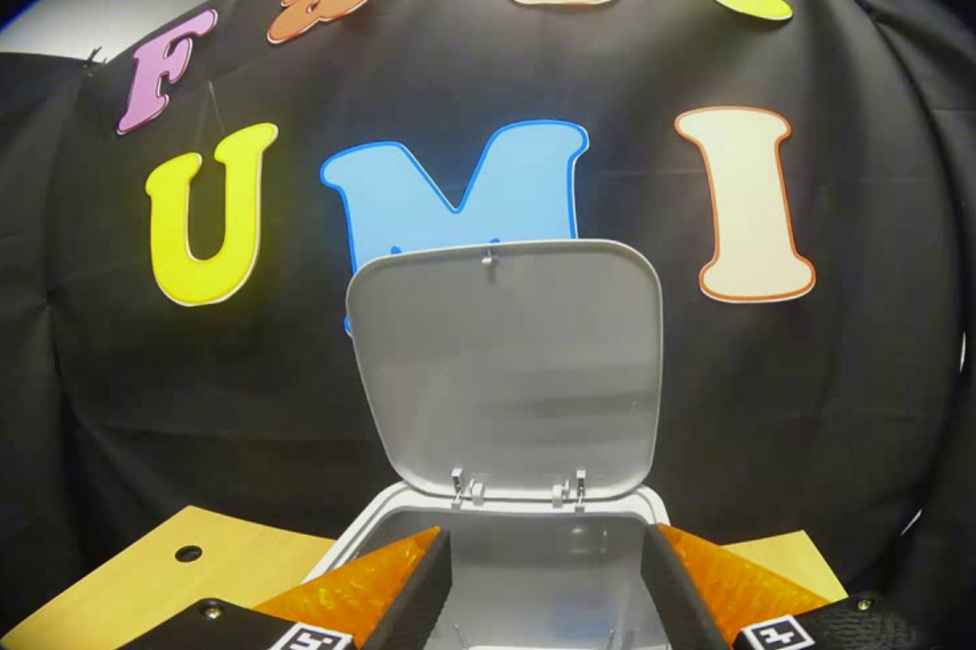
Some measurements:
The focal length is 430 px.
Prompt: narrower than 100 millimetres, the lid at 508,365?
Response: No

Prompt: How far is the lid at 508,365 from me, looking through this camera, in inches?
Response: The camera is 10.2 inches from the lid at 508,365.

